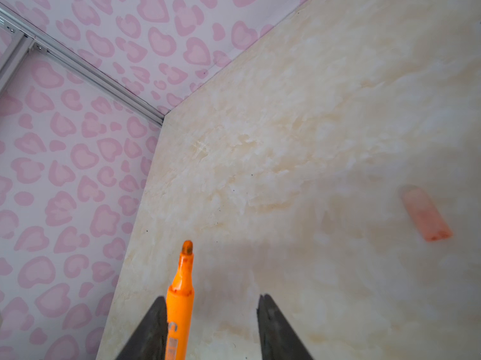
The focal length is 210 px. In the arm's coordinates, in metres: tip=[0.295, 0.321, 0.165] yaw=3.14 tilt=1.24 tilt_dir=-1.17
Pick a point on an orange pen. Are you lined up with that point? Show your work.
Orange pen: at (179, 295)
Spot straight below the gripper: (345, 321)
Offset right in the picture: about -0.023 m
Offset up in the picture: about 0.007 m
Picture right, in the arm's axes = (cos(yaw), sin(yaw)) = (cos(3.14), sin(3.14)) = (-1.000, 0.002)
Picture up, in the arm's axes = (-sin(yaw), cos(yaw)) = (-0.002, -1.000)
Move = offset right * picture right + offset up * picture up = -0.023 * (-1.000, 0.002) + 0.007 * (-0.002, -1.000) = (0.023, -0.007) m
Target = tip + move = (0.295, 0.321) + (0.023, -0.007) = (0.318, 0.314) m
Length of the move = sqrt(0.023^2 + (-0.007)^2) = 0.024 m
Lined up (within 0.02 m)? 0.024 >= 0.02, so no
